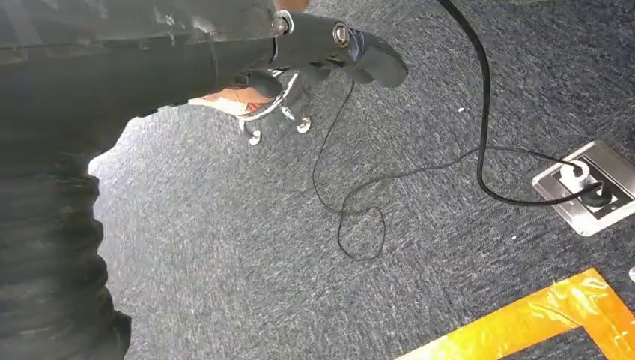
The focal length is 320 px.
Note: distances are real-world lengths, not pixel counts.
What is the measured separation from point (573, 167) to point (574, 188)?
0.05 metres

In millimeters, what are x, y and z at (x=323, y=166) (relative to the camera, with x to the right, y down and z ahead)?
(2, -37, 823)

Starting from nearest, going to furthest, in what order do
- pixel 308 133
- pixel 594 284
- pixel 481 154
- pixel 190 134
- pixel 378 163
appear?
pixel 481 154 < pixel 594 284 < pixel 378 163 < pixel 308 133 < pixel 190 134

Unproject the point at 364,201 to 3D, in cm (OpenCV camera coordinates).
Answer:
(9.2, 4.4, 72.0)

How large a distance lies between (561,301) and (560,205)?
0.477 feet

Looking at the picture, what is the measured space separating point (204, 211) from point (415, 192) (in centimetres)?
71.5

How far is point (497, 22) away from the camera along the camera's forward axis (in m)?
0.67

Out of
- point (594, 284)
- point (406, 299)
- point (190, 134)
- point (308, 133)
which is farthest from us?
point (190, 134)

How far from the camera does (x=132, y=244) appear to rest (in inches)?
49.95

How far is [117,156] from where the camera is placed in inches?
65.82

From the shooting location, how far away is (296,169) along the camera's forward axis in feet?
2.87

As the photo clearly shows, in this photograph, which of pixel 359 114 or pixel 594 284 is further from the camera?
pixel 359 114

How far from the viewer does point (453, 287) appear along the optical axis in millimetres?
557

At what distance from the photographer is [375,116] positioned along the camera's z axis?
0.78 m

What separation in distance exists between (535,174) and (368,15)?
2.076 feet

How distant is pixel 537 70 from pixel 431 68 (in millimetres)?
212

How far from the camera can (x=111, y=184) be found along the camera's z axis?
1.59 meters

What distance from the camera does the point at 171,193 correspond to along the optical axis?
1.22 metres

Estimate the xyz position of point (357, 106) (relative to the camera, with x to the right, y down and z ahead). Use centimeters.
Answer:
(8.8, -19.1, 82.2)

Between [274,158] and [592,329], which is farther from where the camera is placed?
[274,158]

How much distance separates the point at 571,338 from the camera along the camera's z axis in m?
0.44

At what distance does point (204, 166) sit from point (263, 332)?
2.075ft

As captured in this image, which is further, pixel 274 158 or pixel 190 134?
pixel 190 134
